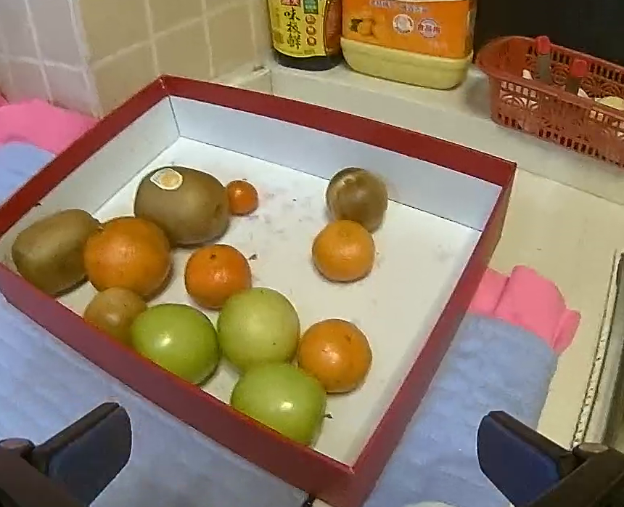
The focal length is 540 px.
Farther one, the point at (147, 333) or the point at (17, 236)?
My answer is the point at (17, 236).
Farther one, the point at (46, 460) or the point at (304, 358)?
My answer is the point at (304, 358).
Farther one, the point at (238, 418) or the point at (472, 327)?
My answer is the point at (472, 327).
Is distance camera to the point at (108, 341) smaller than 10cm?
no
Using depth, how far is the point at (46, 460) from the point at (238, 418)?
My estimate is 14.6cm.
